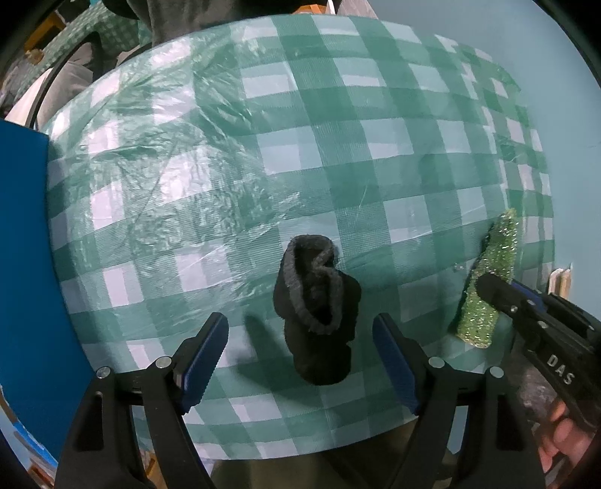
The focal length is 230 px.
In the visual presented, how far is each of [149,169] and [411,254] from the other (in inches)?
7.09

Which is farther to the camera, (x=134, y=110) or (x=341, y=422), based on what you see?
(x=341, y=422)

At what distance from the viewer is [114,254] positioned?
12.1cm

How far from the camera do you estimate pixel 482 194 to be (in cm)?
14.1

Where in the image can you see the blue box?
[22, 263]

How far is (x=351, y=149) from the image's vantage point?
0.423 feet

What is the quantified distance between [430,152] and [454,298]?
0.366 ft

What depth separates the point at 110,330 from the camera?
126 millimetres

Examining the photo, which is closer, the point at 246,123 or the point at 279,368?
the point at 246,123

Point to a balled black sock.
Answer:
[315,308]

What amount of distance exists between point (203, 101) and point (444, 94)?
0.611ft

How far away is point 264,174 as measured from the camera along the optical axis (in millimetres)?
126

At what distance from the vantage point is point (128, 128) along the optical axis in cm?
11.0

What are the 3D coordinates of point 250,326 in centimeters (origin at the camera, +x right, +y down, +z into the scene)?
(-3.0, 4.5, 13.6)

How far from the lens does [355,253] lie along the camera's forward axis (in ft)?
0.448

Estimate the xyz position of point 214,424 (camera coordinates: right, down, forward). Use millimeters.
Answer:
(-70, 141, 143)

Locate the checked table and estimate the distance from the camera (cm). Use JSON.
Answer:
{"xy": [338, 124], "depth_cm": 12.6}

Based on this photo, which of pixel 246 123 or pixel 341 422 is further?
pixel 341 422

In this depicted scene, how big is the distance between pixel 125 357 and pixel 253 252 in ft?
0.452

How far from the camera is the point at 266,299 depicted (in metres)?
0.135
